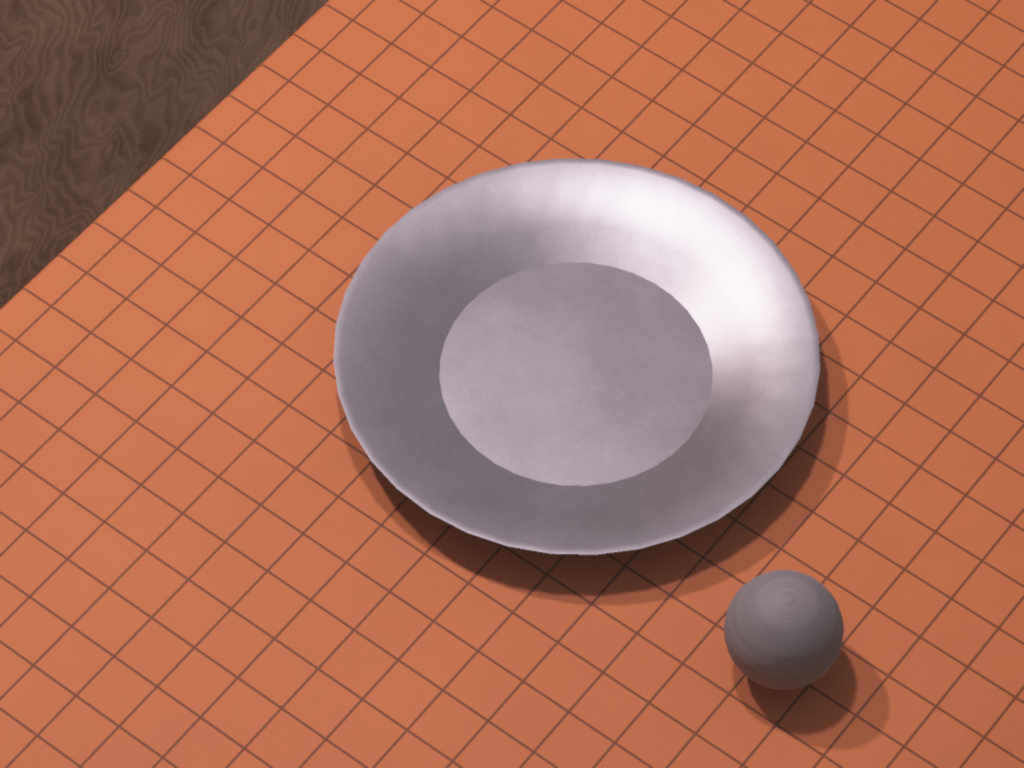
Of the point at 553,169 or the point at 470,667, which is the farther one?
the point at 553,169

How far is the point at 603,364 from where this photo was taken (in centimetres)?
129.4

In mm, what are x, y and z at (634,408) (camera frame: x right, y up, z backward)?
(47, -9, -1282)

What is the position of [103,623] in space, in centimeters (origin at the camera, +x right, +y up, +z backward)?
(-14.9, -8.8, -123.2)

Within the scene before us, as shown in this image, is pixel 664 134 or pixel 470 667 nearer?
pixel 470 667

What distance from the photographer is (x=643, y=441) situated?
127.4 cm

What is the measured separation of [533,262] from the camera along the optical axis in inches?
52.01

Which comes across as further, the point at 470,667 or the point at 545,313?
the point at 545,313

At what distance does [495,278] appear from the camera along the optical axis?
131.7 centimetres

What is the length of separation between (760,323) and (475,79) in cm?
17.3

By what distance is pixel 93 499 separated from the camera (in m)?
1.26

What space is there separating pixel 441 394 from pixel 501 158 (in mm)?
121

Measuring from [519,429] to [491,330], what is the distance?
47 mm

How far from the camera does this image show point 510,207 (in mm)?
1325

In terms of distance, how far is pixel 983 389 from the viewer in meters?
1.29

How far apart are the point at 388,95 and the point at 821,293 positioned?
0.20 meters

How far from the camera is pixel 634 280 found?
1317 millimetres
